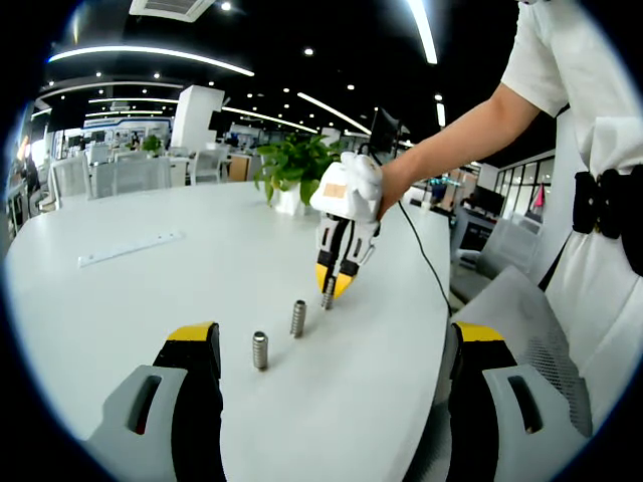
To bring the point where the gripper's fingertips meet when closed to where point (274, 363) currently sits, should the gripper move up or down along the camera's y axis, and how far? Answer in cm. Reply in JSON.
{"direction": "down", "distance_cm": 9.0}

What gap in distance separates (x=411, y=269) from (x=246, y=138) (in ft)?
20.808

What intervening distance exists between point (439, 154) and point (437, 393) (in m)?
0.340

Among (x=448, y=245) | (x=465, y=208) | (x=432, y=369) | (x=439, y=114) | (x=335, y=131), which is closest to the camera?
(x=432, y=369)

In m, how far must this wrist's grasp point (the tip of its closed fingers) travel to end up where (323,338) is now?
0.171

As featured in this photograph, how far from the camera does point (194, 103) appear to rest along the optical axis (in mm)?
3801

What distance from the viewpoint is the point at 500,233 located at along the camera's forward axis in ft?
4.393

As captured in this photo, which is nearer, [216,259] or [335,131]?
[216,259]

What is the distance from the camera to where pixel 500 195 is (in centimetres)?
252.3

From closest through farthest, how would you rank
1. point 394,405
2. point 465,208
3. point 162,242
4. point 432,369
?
point 394,405, point 432,369, point 162,242, point 465,208

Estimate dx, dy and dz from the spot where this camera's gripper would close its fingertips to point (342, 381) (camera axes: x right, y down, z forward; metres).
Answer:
(0.009, 0.109, 0.090)

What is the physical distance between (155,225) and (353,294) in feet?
1.787

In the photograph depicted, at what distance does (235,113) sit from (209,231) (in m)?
6.368

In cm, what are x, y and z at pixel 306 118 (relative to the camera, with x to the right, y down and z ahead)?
(-68.1, -332.9, 538.4)

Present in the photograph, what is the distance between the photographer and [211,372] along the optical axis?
2.48 inches

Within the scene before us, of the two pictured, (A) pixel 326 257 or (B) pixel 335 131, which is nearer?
(A) pixel 326 257

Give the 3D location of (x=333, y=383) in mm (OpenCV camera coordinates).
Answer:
(2, 167, 201)

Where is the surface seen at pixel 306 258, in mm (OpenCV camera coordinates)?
(-54, 50, 479)

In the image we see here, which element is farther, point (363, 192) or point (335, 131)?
point (335, 131)

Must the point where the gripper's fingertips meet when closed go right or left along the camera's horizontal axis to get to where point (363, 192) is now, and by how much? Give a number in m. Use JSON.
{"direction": "right", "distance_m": 0.030}

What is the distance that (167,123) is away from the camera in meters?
4.050

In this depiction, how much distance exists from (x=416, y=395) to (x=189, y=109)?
6.118 m

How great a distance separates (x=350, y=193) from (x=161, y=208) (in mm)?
697

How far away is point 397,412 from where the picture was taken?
16.8 cm

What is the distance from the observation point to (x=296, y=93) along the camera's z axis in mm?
4590

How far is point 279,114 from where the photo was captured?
539.4 centimetres

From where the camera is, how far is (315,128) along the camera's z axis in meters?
5.445
